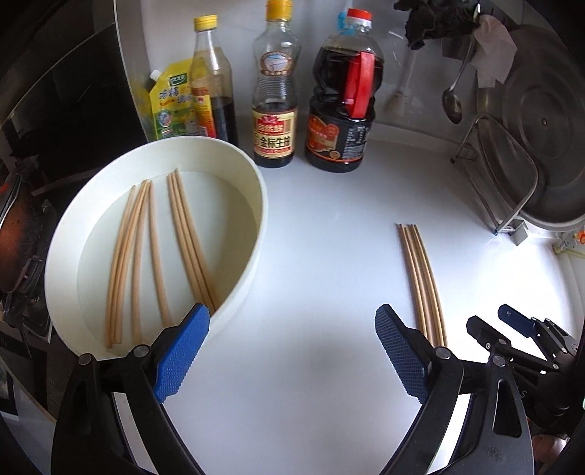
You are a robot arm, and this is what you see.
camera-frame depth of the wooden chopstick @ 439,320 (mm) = 218
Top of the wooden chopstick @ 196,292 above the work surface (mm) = 30
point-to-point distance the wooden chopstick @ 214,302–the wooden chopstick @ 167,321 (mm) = 54
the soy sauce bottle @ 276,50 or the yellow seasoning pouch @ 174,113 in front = soy sauce bottle
